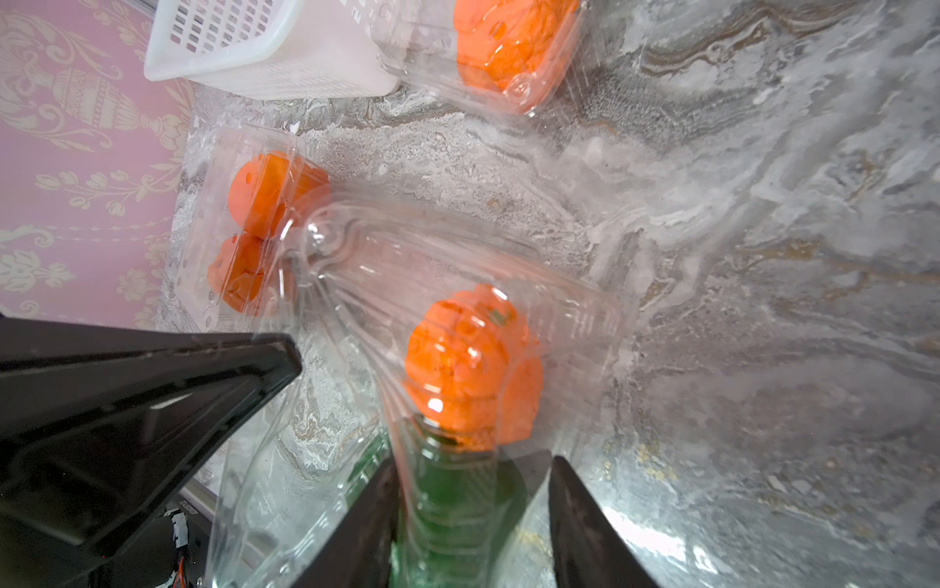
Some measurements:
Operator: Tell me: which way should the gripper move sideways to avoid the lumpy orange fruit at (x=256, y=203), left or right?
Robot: Right.
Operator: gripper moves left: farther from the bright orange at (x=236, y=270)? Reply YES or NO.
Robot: NO.
